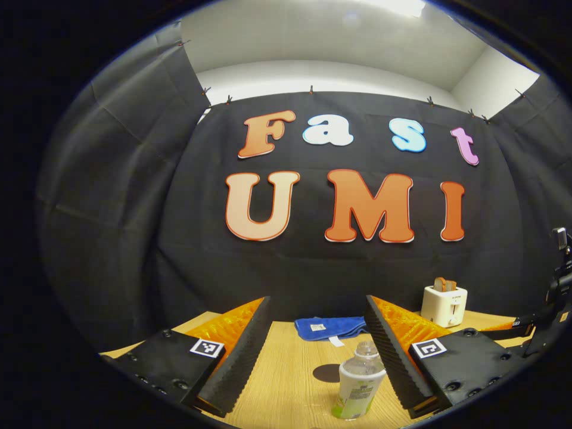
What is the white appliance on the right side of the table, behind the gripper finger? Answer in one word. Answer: Toaster
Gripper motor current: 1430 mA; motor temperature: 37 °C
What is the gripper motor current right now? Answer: The gripper motor current is 1430 mA.
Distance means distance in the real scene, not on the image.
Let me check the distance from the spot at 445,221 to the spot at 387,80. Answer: 1.577 m
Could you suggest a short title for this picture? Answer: Gripper over a wooden tabletop
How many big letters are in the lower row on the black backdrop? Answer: There are three letters in the lower row.
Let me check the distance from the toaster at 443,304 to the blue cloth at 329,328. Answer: 0.390 m
